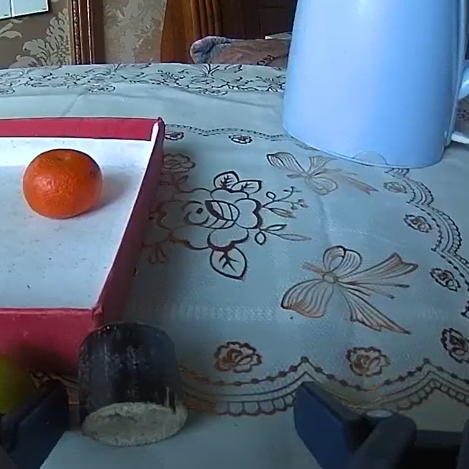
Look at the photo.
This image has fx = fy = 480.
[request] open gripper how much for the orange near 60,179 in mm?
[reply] It measures about 45 millimetres.
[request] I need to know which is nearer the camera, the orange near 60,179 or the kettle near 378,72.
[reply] Going with the orange.
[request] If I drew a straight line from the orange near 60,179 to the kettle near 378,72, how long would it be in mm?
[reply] Looks like 241 millimetres.
